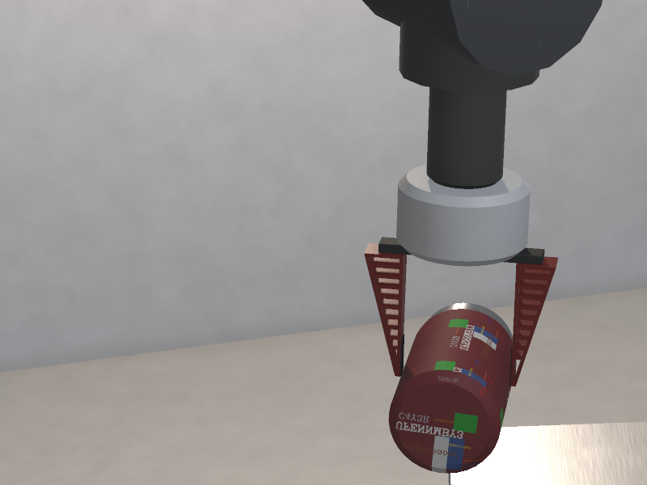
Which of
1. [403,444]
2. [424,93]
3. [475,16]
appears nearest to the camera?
[475,16]

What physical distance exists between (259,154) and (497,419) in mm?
2607

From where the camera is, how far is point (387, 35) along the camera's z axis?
3.910 metres

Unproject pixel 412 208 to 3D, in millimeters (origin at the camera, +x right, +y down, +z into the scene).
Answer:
(54, -21, 1372)

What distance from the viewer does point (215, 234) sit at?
157.70 inches

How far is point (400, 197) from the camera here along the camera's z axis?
138.4cm

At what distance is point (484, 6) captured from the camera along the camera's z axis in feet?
4.219

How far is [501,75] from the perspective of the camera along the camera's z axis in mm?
1329

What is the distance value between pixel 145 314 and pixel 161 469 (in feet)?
1.411

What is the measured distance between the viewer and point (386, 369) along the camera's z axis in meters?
3.963

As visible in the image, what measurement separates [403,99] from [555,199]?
353 mm

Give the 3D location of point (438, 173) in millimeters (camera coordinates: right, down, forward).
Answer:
(70, -42, 1373)

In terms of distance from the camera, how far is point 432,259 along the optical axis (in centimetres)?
137.4

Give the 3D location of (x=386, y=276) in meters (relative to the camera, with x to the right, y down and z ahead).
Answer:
(0.039, 0.021, 1.412)

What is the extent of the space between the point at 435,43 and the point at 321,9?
2.561 meters

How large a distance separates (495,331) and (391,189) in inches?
101.68

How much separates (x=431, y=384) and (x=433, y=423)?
0.026 m

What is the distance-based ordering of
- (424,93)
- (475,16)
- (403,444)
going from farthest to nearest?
(424,93) > (403,444) > (475,16)

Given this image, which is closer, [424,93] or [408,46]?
[408,46]

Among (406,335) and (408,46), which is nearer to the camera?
(408,46)

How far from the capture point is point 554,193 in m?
4.087

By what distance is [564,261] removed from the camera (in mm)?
4147

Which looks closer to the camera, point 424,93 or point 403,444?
point 403,444
